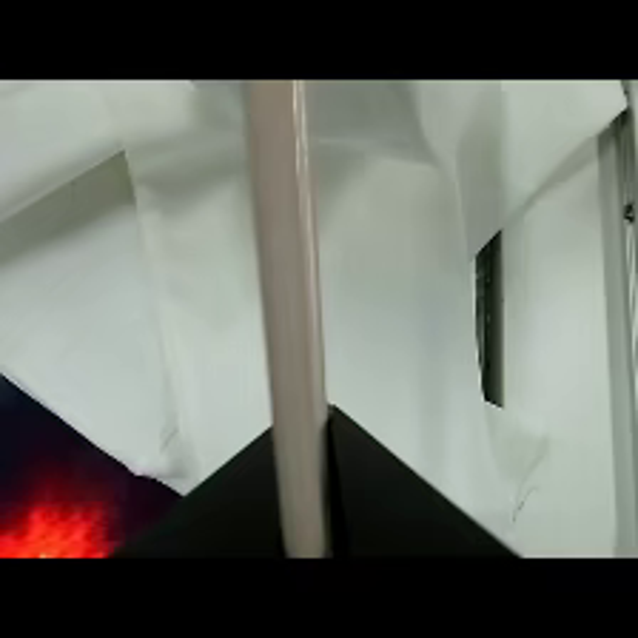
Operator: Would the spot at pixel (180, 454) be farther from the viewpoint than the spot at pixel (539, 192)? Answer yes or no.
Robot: No.
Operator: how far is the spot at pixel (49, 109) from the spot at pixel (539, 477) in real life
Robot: Approx. 308 millimeters.
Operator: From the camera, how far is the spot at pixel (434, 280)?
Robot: Approx. 354 millimeters.
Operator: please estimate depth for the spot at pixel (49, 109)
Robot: Approx. 345 millimeters.
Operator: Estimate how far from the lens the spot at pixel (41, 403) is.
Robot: Approx. 312 millimeters.
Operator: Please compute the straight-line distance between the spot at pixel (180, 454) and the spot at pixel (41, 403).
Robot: Approx. 68 millimeters.
